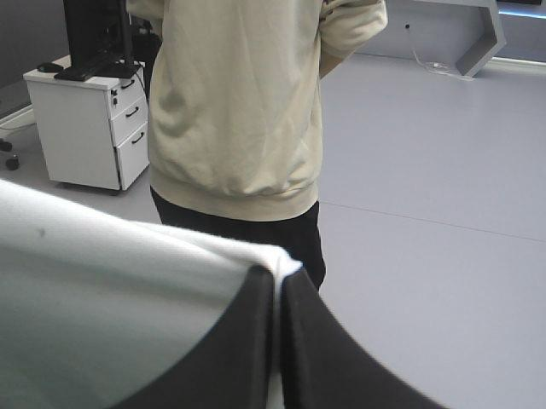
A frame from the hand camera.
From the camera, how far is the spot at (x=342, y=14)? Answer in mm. 616
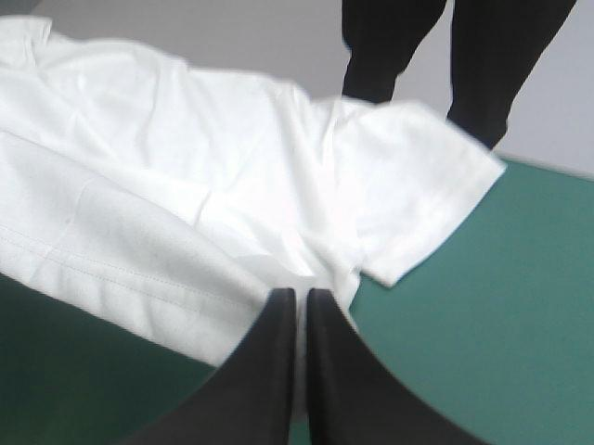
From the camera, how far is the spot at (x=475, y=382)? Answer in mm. 328
